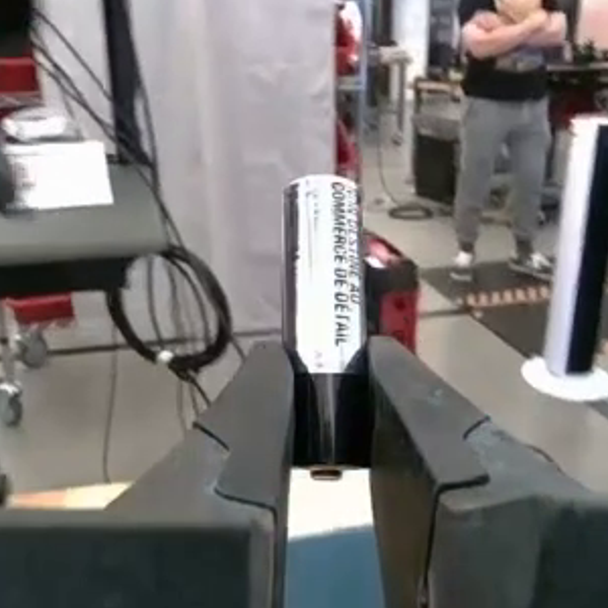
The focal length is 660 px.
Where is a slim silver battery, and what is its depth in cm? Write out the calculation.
Pixel: (325, 331)
Edge pixels: (318, 176), (331, 468)
Apparent size = sqrt((331 - 318)^2 + (468 - 176)^2) = 292 px
Physical size ≈ 4.9 cm
Depth = focal length * physical size / apparent size = 660 * 4.9 / 292 = 11.1 cm
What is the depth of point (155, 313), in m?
1.274
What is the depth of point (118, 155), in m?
1.057
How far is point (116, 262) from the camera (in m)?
0.675
